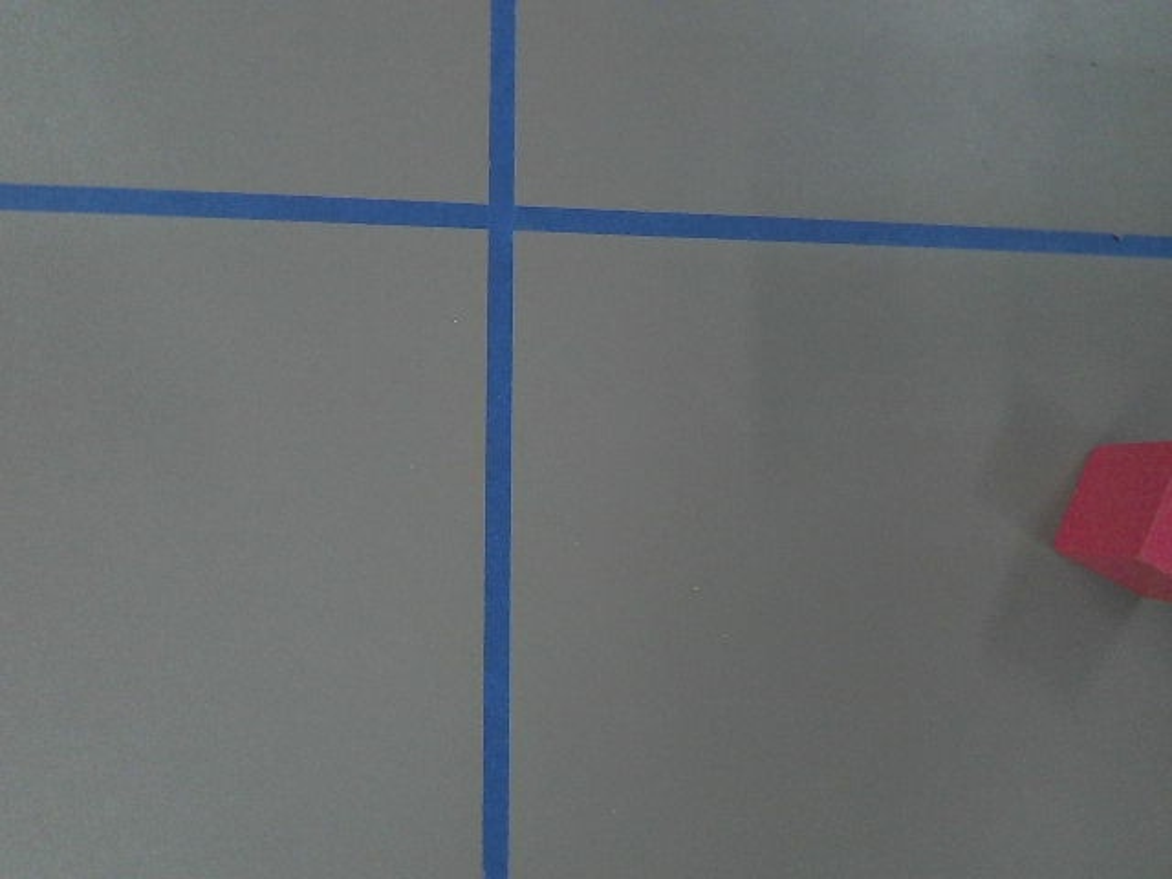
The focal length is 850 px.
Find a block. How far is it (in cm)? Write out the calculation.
Pixel: (1117, 522)
Edges: (1113, 445), (1113, 581)
Apparent span = 581 - 445 = 136 px
Real span ≈ 5.7 cm
Distance = focal length * real span / apparent span = 850 * 5.7 / 136 = 35.6 cm
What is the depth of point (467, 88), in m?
0.342
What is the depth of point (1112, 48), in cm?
37.6
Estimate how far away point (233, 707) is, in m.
0.325
